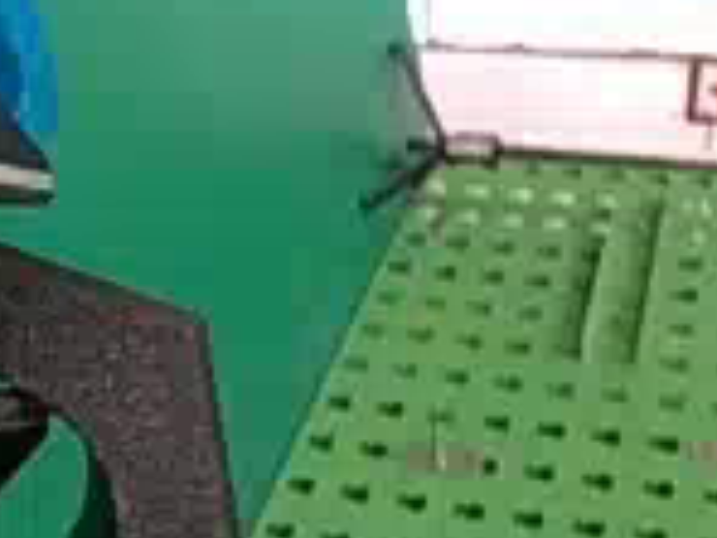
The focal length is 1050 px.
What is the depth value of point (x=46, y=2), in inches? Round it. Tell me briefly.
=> Point (x=46, y=2) has a depth from the camera of 23 inches.
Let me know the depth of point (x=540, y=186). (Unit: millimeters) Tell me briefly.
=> Seen from the camera, point (x=540, y=186) lies at a depth of 1199 millimeters.
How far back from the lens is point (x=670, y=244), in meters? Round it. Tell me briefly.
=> Point (x=670, y=244) is at a depth of 1.08 meters.
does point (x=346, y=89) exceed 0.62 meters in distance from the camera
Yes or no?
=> yes
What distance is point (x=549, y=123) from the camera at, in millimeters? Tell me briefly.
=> From the viewpoint of this photo, point (x=549, y=123) is 1522 millimeters away.
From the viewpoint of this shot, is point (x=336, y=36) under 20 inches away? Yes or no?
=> no
